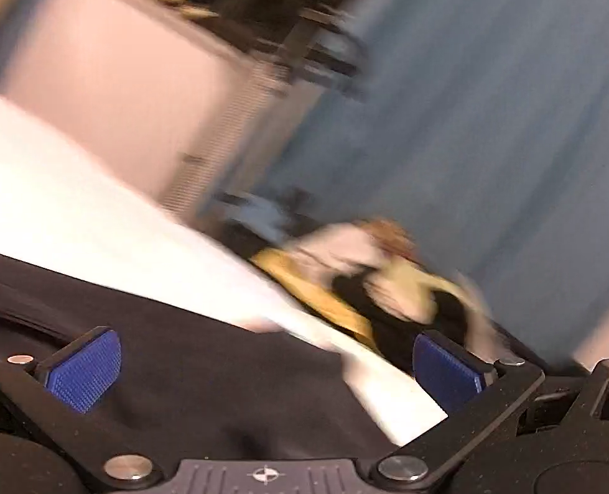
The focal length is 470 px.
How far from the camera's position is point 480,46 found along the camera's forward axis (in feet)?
4.670

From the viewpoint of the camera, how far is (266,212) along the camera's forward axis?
1474mm

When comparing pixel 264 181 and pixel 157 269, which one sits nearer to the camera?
pixel 157 269

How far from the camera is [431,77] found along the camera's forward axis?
1461 millimetres

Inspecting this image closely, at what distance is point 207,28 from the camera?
1.501m

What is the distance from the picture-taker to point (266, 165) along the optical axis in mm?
1537

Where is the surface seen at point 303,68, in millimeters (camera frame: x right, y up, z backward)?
(2, 478, -1188)

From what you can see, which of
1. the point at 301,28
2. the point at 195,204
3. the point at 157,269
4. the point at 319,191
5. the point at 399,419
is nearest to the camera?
the point at 157,269

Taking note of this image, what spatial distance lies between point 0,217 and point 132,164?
130.2 centimetres

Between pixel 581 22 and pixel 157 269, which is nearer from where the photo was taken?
pixel 157 269

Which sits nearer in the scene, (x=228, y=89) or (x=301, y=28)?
(x=301, y=28)

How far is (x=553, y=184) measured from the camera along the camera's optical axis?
1600 mm

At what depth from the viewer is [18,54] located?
1437 millimetres

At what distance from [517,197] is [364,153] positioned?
2.028ft

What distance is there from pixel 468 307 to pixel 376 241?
35.3 cm

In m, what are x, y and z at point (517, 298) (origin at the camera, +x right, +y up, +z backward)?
(0.874, -0.218, -1.769)

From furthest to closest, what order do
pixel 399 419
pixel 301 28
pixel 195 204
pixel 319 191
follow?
pixel 319 191 > pixel 195 204 > pixel 301 28 > pixel 399 419

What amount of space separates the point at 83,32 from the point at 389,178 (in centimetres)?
123.1

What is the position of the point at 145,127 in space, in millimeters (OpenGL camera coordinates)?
(-563, 423, -1553)

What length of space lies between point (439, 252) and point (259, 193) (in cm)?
69.8

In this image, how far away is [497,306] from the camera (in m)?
1.778

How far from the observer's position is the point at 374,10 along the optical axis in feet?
4.344

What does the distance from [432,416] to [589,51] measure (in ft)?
5.037
